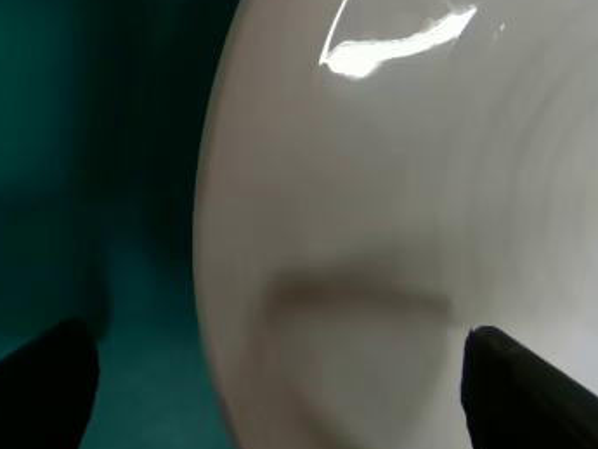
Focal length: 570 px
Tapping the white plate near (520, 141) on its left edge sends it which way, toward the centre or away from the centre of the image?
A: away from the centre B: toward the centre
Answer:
A: away from the centre
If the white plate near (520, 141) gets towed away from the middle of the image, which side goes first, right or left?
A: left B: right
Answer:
B: right
